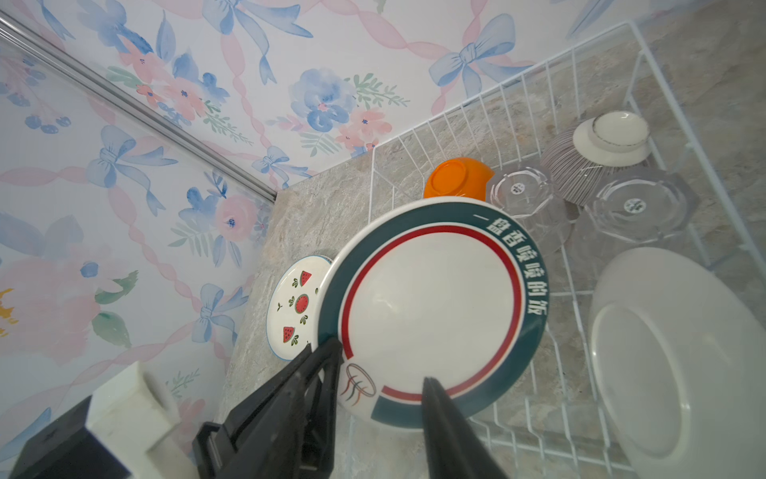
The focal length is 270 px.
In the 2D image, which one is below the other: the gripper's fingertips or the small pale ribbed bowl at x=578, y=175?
In the 2D image, the gripper's fingertips are below the small pale ribbed bowl at x=578, y=175.
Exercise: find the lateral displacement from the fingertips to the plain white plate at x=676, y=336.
19.6 centimetres to the right.
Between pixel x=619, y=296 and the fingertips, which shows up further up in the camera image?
Pixel x=619, y=296 is further up in the camera image.
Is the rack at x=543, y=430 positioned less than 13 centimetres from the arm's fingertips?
No.
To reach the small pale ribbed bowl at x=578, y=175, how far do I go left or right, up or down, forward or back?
I'd say 24.4 centimetres to the right, 1.4 centimetres up and 23.1 centimetres forward.
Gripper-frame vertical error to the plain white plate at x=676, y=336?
For the arm to point straight at the plain white plate at x=676, y=336, its up/down shift in the gripper's frame is 3.7 centimetres down.
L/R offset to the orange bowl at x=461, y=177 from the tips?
Maybe 14.4 centimetres to the right.
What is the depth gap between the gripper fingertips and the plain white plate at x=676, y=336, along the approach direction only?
That'd be 5.9 centimetres.
